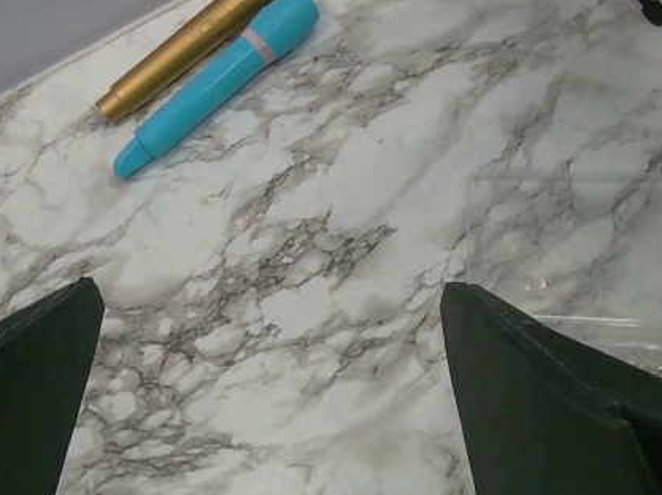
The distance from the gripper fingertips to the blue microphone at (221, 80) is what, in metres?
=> I'd put it at 0.435m.
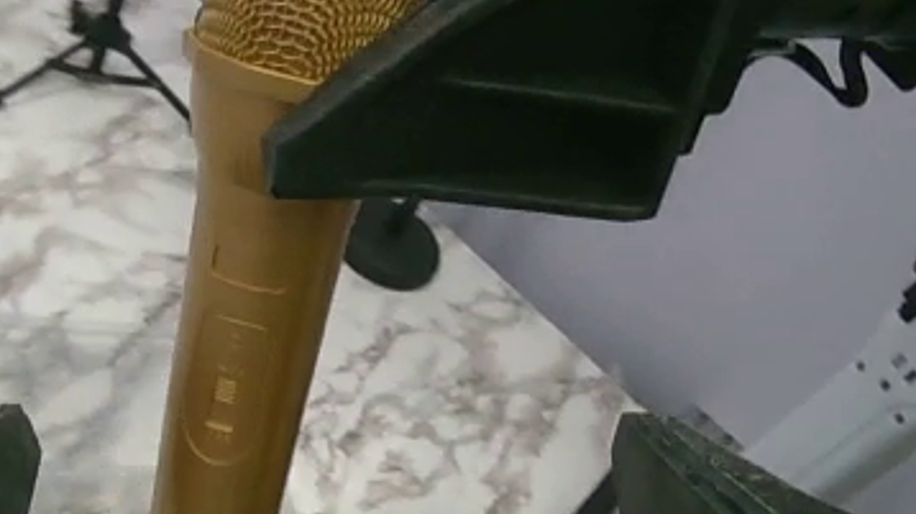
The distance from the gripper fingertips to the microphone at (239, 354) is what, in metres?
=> I'd put it at 0.081m.
